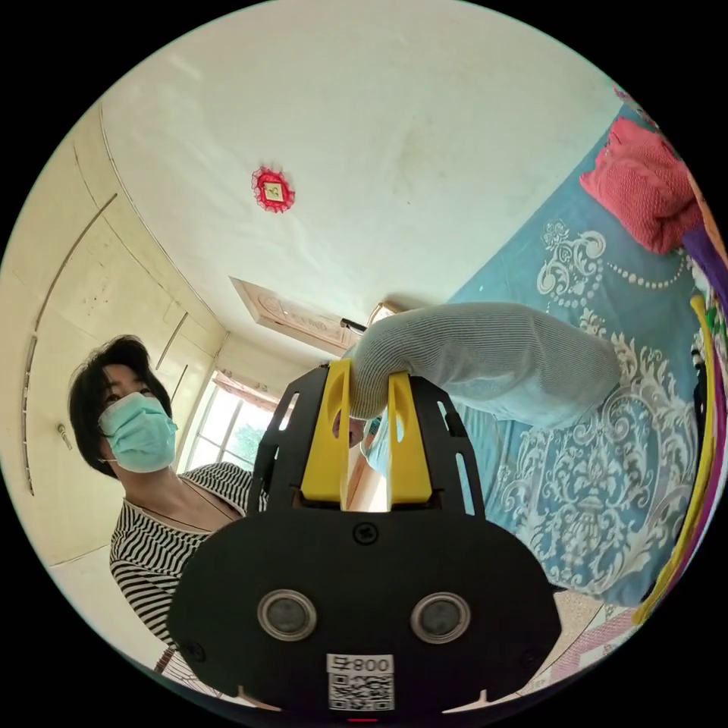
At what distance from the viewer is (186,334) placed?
106.25 inches

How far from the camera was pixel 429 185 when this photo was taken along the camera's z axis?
25.96 inches

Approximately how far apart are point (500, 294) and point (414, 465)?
0.89 m

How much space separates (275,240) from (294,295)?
0.68 meters

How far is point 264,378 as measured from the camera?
389.5 cm

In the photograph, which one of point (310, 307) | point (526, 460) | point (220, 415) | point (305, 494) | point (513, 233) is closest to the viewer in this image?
point (305, 494)

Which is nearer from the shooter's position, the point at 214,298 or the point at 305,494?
the point at 305,494

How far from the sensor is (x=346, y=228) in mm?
1022

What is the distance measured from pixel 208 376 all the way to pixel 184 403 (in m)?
0.75

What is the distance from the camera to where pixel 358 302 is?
1684 mm

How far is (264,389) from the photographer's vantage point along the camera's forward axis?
151.39 inches

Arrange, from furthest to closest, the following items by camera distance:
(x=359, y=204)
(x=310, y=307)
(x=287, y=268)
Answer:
(x=310, y=307) > (x=287, y=268) > (x=359, y=204)

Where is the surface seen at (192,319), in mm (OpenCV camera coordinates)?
(-2869, -821, 2724)

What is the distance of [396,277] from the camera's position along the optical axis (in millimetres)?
1262

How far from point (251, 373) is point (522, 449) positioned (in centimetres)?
438.2

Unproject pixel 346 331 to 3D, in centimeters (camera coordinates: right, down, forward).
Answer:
(-24.4, -45.7, 246.4)

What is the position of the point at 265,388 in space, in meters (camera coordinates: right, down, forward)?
(-1.991, 0.368, 3.857)

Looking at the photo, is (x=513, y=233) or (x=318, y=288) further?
(x=318, y=288)

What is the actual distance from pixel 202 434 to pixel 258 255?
13.859 feet

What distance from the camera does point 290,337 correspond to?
304.0 centimetres

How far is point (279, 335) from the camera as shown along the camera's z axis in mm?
3107

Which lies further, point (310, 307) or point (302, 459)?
point (310, 307)

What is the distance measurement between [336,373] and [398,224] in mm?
1087
